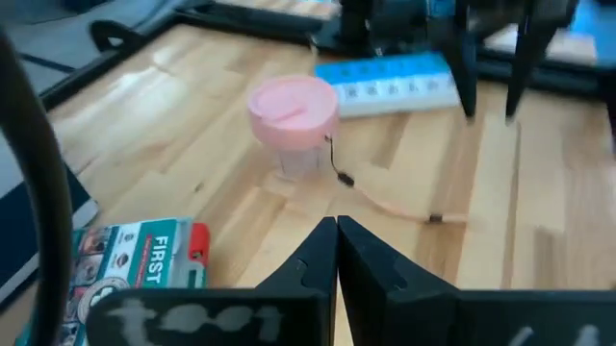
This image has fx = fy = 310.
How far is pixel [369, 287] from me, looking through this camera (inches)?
2.7
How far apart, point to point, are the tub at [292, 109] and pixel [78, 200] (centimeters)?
23.5
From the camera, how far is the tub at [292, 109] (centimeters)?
30.5
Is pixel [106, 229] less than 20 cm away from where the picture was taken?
nope
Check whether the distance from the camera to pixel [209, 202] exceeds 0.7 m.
nope
